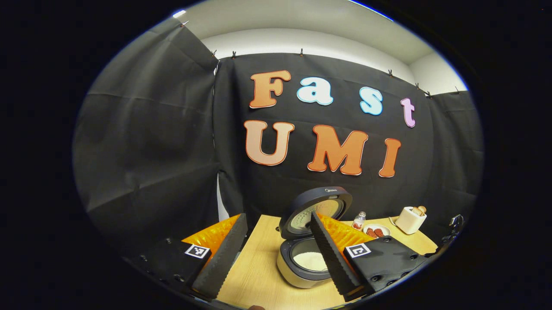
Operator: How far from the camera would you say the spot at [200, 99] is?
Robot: approx. 0.742 meters
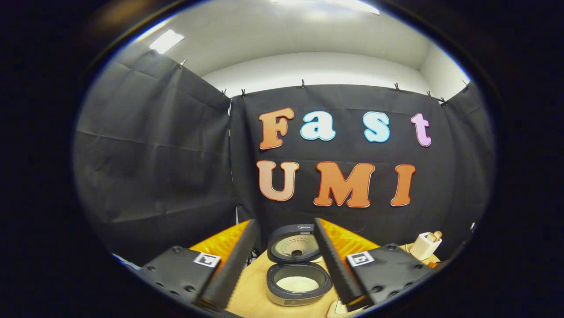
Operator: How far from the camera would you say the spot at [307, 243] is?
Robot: approx. 0.400 meters
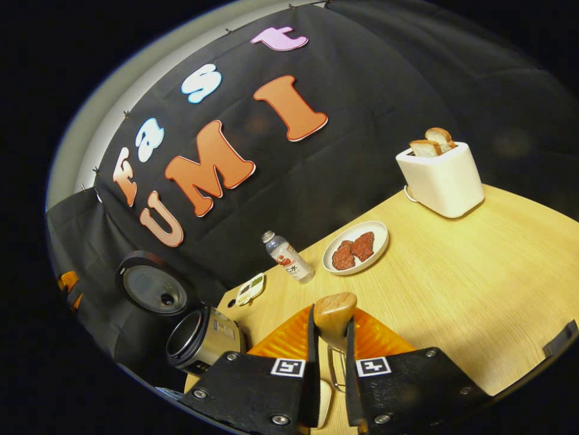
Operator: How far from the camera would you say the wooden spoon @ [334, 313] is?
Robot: approx. 0.106 meters
